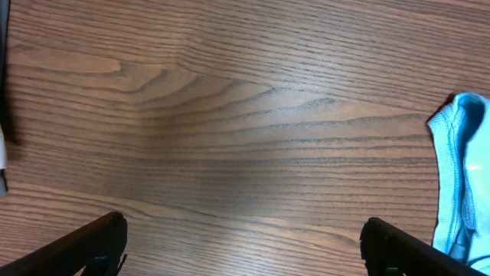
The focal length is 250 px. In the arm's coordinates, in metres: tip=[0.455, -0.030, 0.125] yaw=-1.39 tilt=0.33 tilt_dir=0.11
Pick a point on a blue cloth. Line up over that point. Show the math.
Blue cloth: pixel (460, 123)
Where the gripper would land: (241, 157)
Offset right in the image ≈ 0.194 m
Offset up in the image ≈ 0.033 m
Image right, in the arm's axes = (cos(yaw), sin(yaw)) = (cos(-1.39), sin(-1.39)) = (0.180, -0.984)
Image up, in the arm's axes = (-sin(yaw), cos(yaw)) = (0.984, 0.180)
Move = offset right × image right + offset up × image up = 0.194 × (0.180, -0.984) + 0.033 × (0.984, 0.180) = (0.067, -0.185) m
Goal = tip + move = (0.455, -0.030) + (0.067, -0.185) = (0.522, -0.215) m
Distance to move = √(0.067² + (-0.185)²) = 0.197 m
Lined up before the move (within 0.02 m)? 0.197 ≥ 0.02, so no
